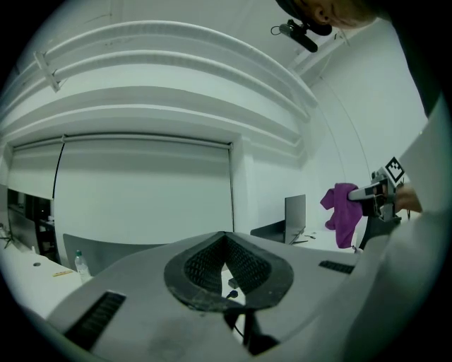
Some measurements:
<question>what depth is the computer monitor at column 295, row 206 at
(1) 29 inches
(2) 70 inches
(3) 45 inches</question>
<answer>(1)</answer>
